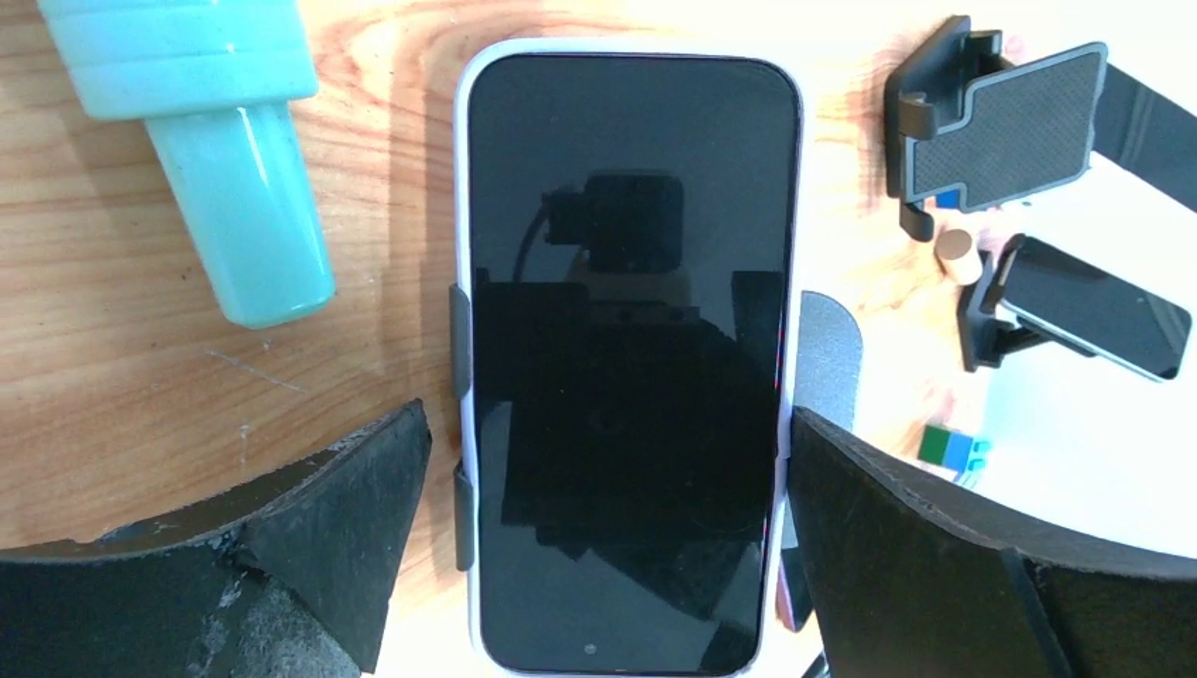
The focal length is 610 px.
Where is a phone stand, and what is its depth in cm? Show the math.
Location: (987, 116)
Endpoints: (884, 119), (1088, 153)
Size in the image = sqrt((1088 - 884)^2 + (153 - 119)^2) = 207 px
True size ≈ 10.2 cm
Distance = focal length * true size / size in the image = 610 * 10.2 / 207 = 30.1 cm
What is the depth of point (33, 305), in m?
0.097
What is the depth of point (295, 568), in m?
0.084
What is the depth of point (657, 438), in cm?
13.8
